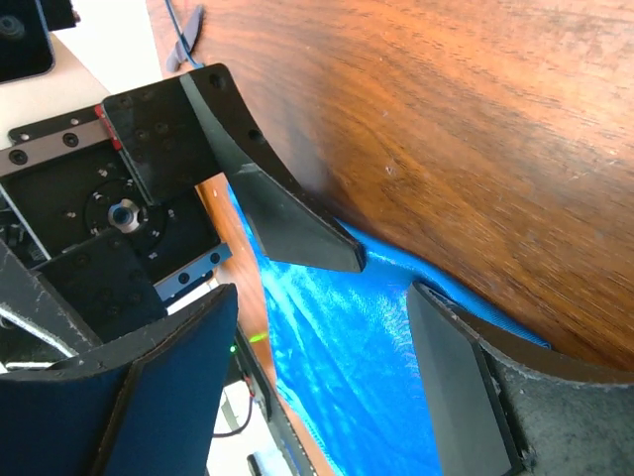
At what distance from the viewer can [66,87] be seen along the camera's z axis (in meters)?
0.167

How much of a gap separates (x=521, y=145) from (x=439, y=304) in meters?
0.050

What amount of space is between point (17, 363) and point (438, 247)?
0.157 m

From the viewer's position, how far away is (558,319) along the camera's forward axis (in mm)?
100

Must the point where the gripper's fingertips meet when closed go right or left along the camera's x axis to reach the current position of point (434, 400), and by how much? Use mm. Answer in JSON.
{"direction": "right", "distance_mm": 35}

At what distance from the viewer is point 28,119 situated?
15.7 cm

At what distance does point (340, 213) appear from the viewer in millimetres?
191

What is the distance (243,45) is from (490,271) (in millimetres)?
207

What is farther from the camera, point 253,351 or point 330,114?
point 253,351

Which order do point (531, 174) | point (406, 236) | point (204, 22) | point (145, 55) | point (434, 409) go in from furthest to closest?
1. point (145, 55)
2. point (204, 22)
3. point (406, 236)
4. point (434, 409)
5. point (531, 174)

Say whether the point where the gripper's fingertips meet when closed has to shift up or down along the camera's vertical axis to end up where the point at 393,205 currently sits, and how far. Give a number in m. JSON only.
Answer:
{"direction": "up", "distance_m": 0.033}

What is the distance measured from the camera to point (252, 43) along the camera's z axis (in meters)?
0.227

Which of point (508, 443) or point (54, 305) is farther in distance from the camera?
point (54, 305)

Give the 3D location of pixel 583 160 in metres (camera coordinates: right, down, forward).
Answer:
(0.056, -0.018, 0.083)

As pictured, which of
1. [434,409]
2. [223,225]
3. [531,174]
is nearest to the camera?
[531,174]

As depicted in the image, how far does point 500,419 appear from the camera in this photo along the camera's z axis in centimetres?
7.3

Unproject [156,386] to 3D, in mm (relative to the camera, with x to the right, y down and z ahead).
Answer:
(-35, 29, 80)

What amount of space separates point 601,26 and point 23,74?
19.5 cm

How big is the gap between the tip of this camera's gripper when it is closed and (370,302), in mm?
44

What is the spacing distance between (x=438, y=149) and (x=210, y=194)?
394mm

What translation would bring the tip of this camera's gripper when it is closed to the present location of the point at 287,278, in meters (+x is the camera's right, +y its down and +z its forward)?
(-0.025, 0.006, 0.130)

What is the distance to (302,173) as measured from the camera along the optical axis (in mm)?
216

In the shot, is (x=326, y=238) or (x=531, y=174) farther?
(x=326, y=238)

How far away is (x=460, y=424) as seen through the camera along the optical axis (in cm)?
9.5

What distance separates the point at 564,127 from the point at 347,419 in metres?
0.233

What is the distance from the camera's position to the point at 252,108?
0.260 meters

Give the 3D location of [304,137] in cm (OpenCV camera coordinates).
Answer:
(-1.1, -5.5, 20.2)
